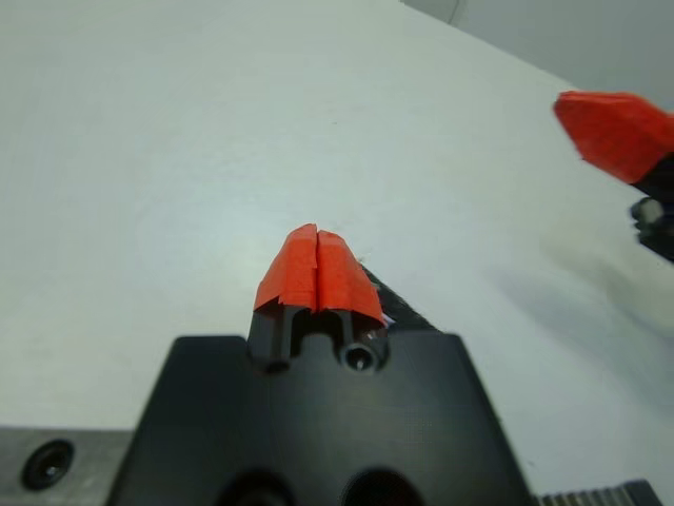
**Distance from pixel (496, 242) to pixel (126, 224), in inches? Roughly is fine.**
9 inches.

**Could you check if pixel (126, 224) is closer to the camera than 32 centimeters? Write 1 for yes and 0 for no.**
1

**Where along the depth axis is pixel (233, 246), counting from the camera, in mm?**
165 millimeters.

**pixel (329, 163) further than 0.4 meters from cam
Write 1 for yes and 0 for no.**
0

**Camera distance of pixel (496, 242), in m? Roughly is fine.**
0.22 meters.

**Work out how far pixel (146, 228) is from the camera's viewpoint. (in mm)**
159 millimeters.

